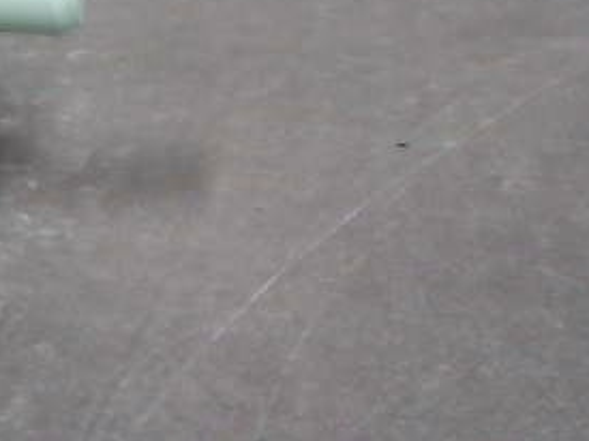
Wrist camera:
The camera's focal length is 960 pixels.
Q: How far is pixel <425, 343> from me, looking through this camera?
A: Looks like 33.2 centimeters.
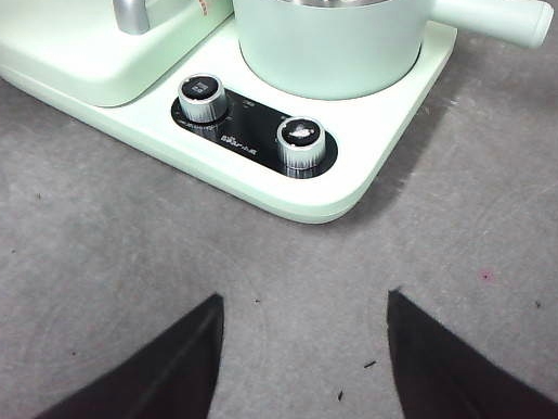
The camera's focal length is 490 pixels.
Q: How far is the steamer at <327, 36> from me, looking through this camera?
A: Looks like 32.5 centimeters.
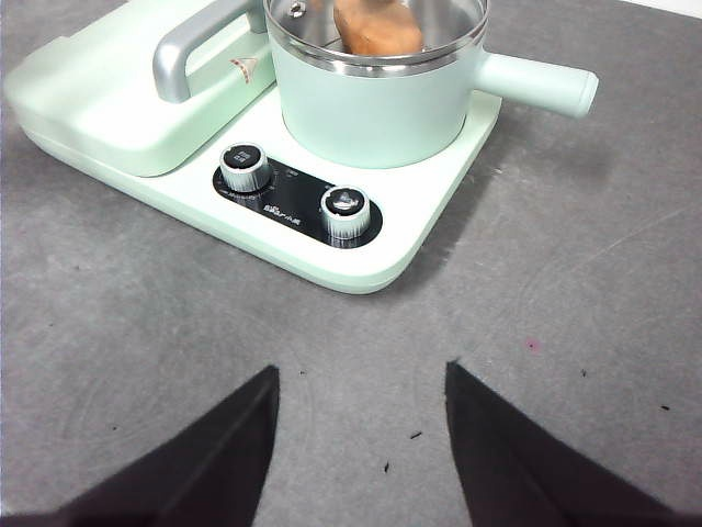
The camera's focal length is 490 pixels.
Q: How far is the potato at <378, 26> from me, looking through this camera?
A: Looks like 34.7 centimeters.
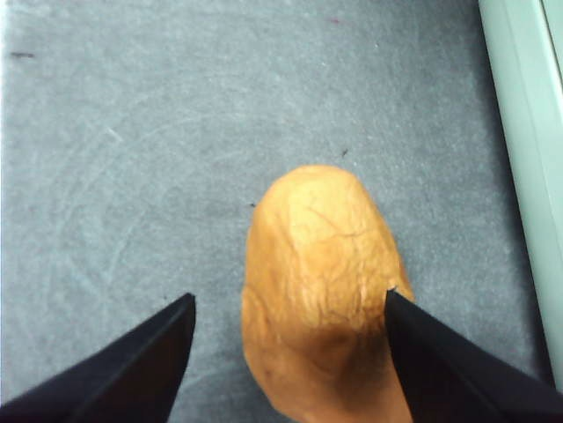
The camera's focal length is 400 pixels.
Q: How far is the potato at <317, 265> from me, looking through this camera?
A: Looks like 11.8 centimeters.
